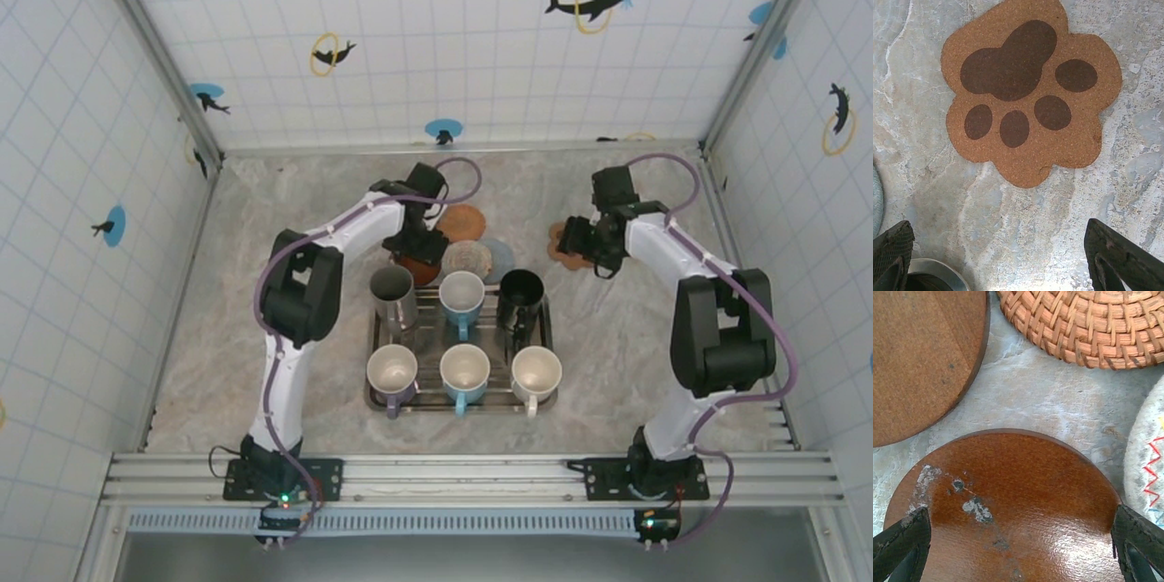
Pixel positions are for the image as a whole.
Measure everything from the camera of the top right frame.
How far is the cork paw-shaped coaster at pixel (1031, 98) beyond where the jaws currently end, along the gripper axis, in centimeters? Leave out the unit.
8.2

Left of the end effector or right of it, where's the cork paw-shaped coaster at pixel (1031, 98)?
right

